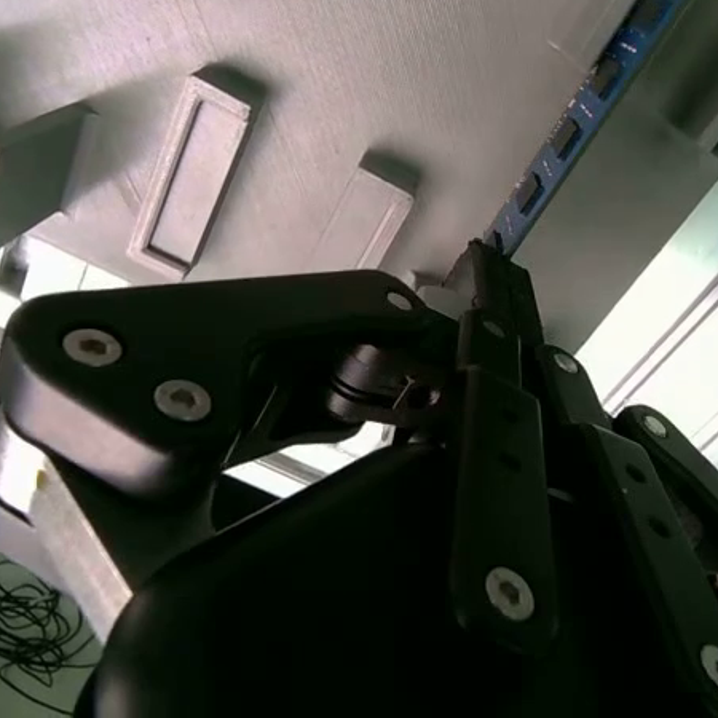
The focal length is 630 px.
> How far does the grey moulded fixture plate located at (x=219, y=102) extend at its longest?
close to 59 mm
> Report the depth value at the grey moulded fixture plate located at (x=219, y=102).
157 mm from the camera.
